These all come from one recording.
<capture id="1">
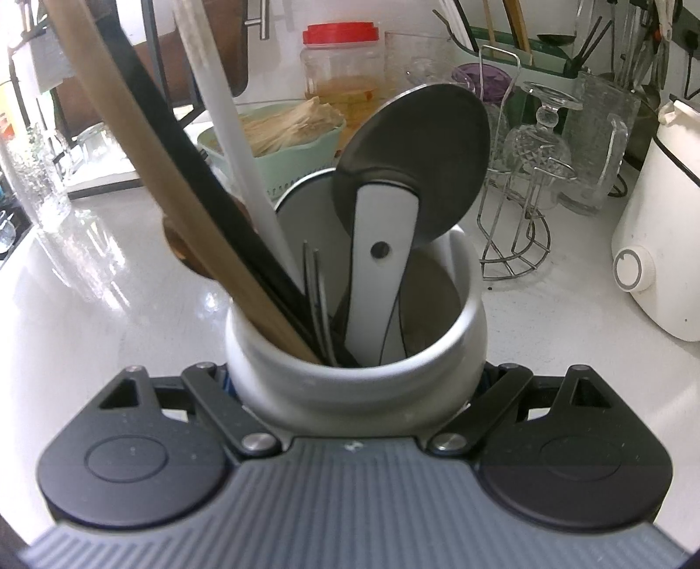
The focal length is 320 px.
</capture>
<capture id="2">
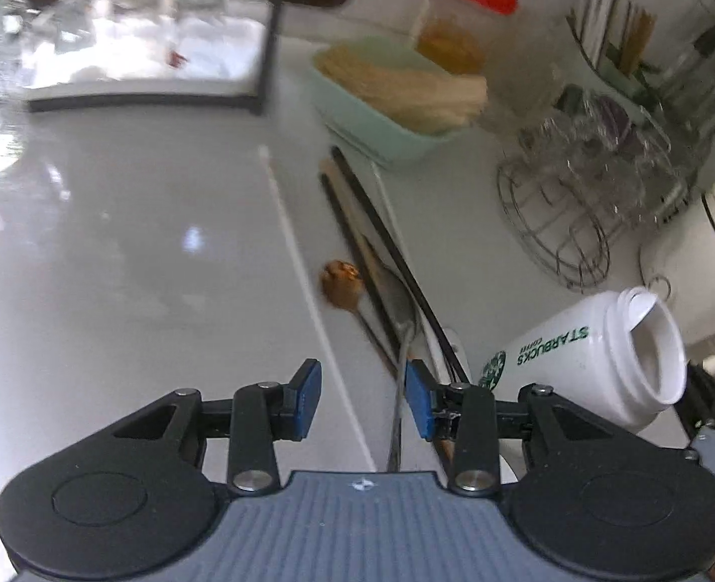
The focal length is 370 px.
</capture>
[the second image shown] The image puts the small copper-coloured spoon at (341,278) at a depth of 246 mm.
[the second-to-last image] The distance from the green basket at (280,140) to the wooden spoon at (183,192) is 250 mm.
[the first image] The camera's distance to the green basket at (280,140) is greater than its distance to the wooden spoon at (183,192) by 223 mm.
